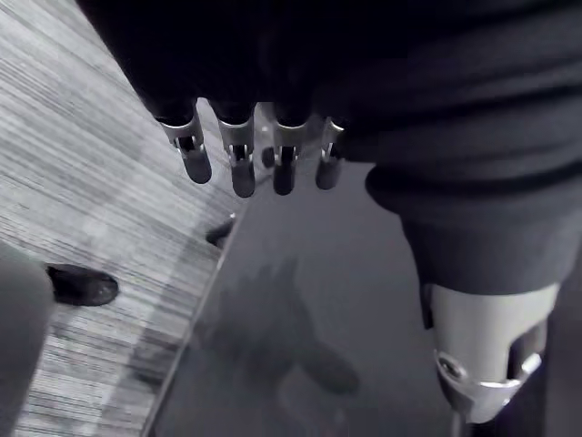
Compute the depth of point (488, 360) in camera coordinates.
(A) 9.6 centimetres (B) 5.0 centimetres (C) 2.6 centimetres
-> (A)
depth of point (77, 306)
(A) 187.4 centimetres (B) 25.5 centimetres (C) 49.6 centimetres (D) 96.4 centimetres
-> (C)
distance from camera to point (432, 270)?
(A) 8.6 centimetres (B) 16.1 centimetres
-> (A)
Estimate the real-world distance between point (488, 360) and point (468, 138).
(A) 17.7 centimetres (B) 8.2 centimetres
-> (B)
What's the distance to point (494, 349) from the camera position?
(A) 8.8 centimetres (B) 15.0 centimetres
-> (A)
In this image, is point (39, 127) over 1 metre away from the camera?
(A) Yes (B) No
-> (B)
